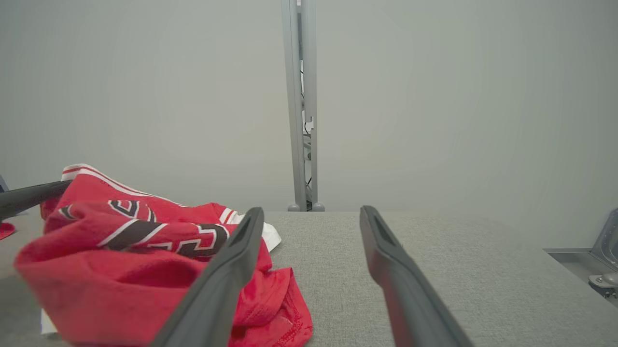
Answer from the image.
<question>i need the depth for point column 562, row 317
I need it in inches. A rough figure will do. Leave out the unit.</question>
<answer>8</answer>
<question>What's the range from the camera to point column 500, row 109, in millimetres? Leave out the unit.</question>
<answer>600</answer>
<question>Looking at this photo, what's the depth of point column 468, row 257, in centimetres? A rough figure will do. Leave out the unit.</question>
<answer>30</answer>
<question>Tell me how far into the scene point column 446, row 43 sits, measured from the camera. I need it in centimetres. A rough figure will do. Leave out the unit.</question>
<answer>56</answer>
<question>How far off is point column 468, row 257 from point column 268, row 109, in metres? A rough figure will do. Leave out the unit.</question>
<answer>0.55</answer>
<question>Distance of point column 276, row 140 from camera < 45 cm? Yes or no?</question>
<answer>no</answer>
